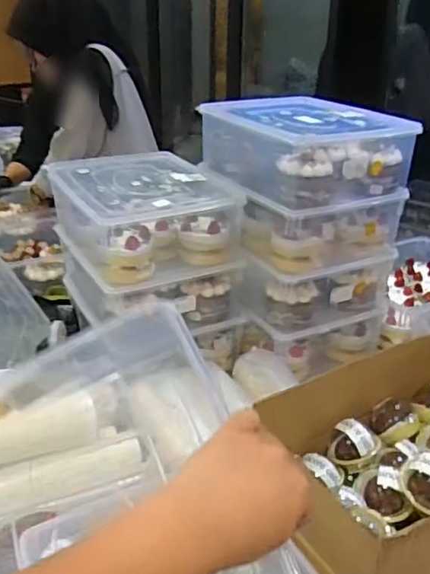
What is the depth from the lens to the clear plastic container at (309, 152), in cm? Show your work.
Edge pixels: (202, 149), (414, 149)
Actual size across the line of sight ≈ 42.0 cm
Size in pixels = 414 - 202 = 212 px
Focal length ≈ 570 px
Distance = focal length × actual size / size in pixels = 570 × 42.0 / 212 = 112.9 cm
